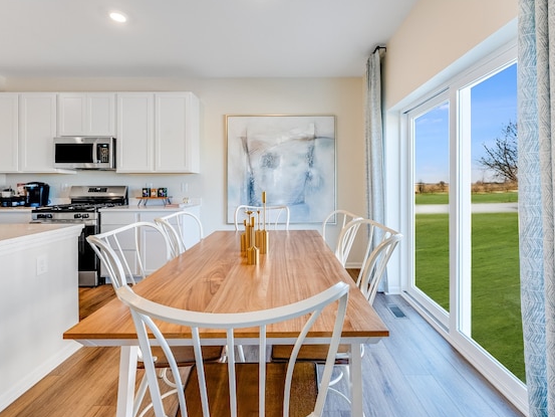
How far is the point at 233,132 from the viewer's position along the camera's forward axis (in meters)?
4.21

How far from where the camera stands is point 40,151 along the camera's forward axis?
4.00 metres

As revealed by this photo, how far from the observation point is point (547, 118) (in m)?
1.02

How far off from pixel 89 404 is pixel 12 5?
3.11 metres

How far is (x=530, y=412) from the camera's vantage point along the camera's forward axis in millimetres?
1126

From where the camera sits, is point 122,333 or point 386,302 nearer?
point 122,333

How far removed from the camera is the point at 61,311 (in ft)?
7.11

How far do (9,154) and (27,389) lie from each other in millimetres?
3354

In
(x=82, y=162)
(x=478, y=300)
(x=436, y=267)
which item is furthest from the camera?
(x=82, y=162)

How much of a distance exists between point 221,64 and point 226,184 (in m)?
1.47

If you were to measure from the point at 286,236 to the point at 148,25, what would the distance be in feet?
7.82

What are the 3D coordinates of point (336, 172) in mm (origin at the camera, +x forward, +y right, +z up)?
(4207, 795, 483)

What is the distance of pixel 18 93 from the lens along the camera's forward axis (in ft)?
13.0

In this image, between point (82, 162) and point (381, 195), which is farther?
point (82, 162)

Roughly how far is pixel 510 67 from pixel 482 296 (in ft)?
4.75

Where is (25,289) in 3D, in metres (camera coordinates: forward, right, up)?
(1.86, -1.46, -0.47)

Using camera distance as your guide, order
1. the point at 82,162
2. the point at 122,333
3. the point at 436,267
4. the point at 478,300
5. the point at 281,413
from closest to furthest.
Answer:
1. the point at 122,333
2. the point at 281,413
3. the point at 478,300
4. the point at 436,267
5. the point at 82,162

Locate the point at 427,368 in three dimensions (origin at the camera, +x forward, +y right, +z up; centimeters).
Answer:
(198, 95, -101)

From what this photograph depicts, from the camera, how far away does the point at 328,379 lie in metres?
0.69

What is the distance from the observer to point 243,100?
4235mm

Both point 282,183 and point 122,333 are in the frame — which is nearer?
point 122,333

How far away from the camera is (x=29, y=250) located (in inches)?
74.0

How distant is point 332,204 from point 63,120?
357cm
